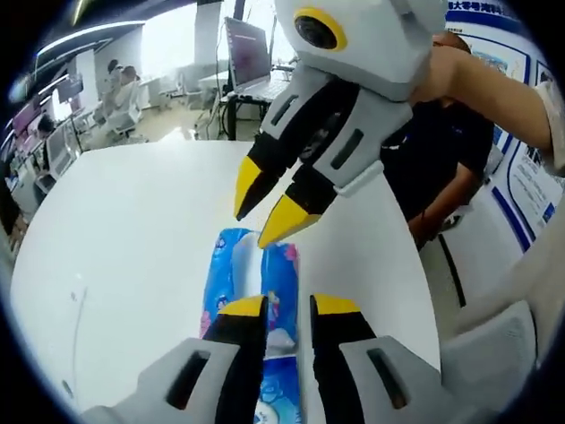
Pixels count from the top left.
What's the range from the camera to the white table at x=131, y=231? Tell me briefly.
=> Roughly 25.1 cm.
For this image, determine the depth of the blue soft pack at x=256, y=289. Tell me briefly.
=> About 16.7 cm from the camera.
Compute the depth of the spot at pixel x=186, y=282 in camera coordinates. Tell me briefly.
=> 21.4 cm from the camera.
Would the spot at pixel x=181, y=315 be more than 9 cm from the camera in this shot?
=> Yes.
